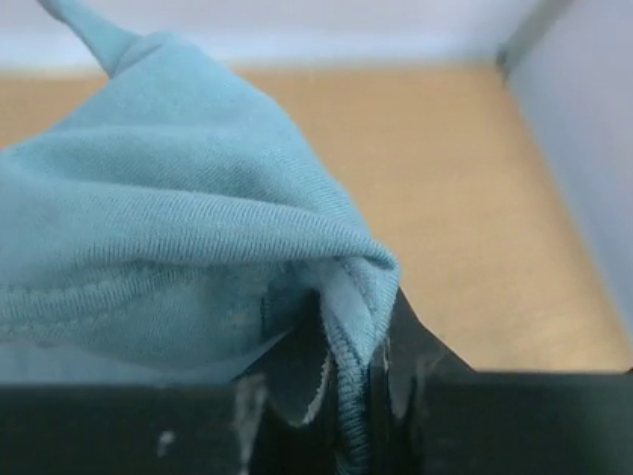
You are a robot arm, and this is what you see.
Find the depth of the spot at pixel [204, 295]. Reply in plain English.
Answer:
From the viewpoint of this photo, the spot at pixel [204, 295] is 11.8 centimeters away.
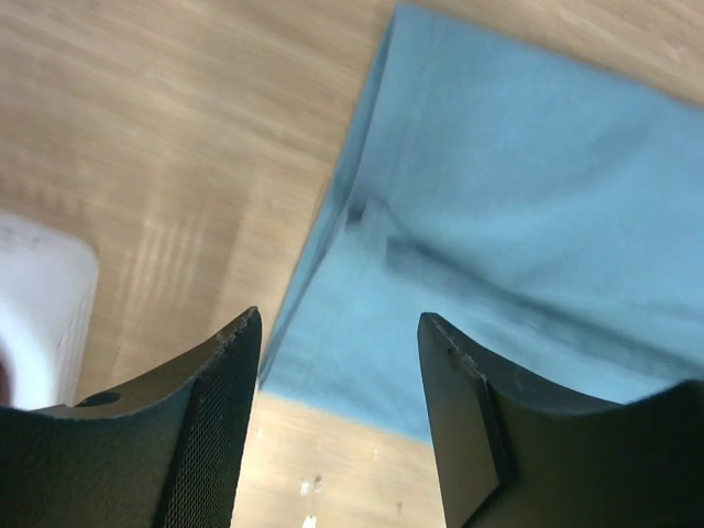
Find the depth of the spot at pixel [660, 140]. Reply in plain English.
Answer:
From the viewpoint of this photo, the spot at pixel [660, 140] is 20.9 centimeters away.
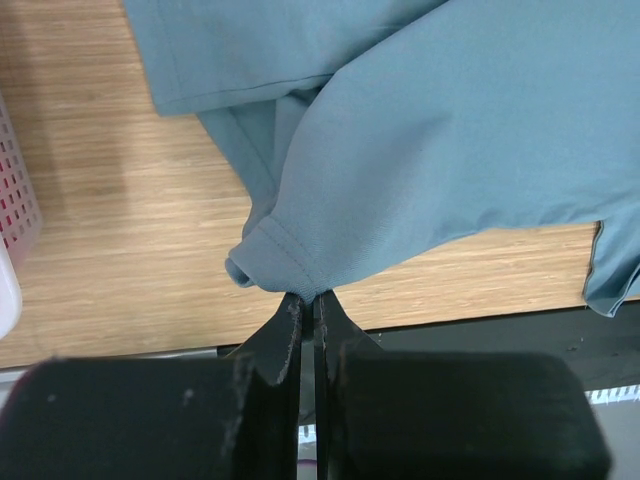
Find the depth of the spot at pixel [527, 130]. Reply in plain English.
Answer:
From the viewpoint of this photo, the spot at pixel [527, 130] is 29.5 centimeters away.
